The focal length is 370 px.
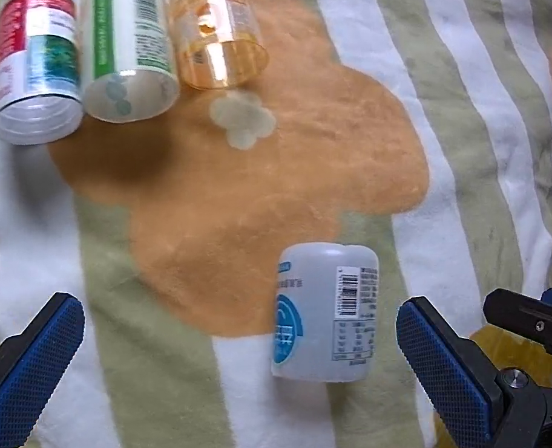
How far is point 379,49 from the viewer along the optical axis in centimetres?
30.3

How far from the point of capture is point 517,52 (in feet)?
1.22

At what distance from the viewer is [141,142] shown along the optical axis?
0.760 feet

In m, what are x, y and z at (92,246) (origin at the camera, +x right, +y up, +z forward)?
(-0.112, -0.015, 0.210)

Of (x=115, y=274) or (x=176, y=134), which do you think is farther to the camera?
(x=176, y=134)

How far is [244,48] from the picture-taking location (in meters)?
0.24

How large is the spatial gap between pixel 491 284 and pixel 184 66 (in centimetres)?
30.6

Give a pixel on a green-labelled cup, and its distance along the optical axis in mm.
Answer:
[128,43], 181 mm

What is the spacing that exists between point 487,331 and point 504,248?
78 mm

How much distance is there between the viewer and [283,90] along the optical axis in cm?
26.7

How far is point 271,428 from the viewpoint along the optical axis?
22.2 centimetres

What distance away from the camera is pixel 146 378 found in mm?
206

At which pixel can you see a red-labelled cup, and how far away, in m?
(37,55), 0.167 m

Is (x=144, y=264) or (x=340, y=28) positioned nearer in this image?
(x=144, y=264)

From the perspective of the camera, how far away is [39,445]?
17.5 cm

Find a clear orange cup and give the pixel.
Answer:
(216, 25)

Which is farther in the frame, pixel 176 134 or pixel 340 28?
pixel 340 28

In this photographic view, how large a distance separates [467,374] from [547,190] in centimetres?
39.2

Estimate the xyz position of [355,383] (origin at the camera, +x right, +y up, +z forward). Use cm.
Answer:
(5.8, -11.3, 24.4)

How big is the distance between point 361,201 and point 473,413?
0.675 ft

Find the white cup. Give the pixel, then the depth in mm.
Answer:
(327,312), 188 mm
